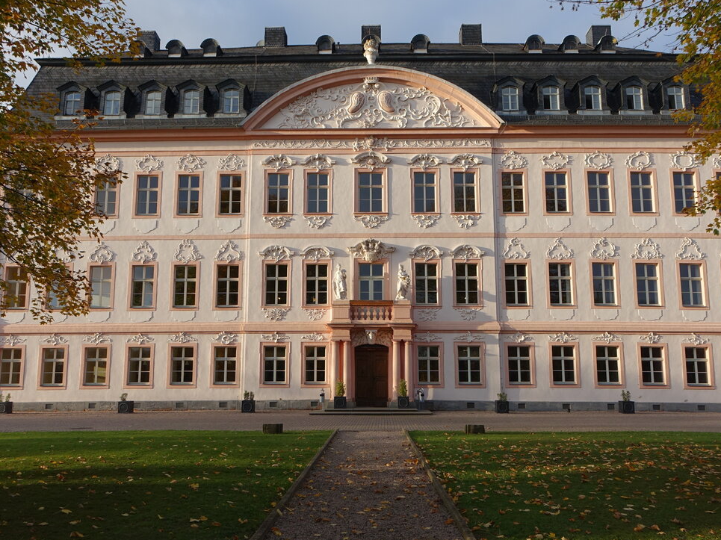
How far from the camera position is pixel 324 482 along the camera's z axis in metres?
11.1

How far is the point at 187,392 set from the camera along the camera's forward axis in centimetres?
2820

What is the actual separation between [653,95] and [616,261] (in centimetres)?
811

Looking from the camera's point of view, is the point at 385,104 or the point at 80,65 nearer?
the point at 80,65

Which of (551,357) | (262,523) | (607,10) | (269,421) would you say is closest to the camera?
(262,523)

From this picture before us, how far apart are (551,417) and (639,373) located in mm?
5630

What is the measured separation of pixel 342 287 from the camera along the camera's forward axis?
28041 mm

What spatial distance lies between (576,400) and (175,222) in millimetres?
19140

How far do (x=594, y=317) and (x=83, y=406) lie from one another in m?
22.3

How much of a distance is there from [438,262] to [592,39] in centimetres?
1875

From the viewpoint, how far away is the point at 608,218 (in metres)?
28.9

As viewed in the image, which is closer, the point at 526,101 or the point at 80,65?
the point at 80,65

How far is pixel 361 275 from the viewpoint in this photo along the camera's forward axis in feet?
94.3

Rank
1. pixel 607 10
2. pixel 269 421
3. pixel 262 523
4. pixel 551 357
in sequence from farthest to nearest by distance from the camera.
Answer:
pixel 551 357 > pixel 269 421 > pixel 607 10 > pixel 262 523

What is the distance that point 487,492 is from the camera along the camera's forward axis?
957 centimetres

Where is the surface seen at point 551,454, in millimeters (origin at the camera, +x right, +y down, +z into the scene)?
(3824, 3688, 13074)

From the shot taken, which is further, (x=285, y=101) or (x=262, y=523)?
(x=285, y=101)

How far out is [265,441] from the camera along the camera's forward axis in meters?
15.7

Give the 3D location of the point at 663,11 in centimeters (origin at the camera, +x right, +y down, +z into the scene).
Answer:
(465, -398, 1001)

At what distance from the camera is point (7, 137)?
9671mm

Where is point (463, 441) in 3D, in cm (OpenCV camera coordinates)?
(244, 406, 1547)

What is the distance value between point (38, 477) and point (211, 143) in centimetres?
2155

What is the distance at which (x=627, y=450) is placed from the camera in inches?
535
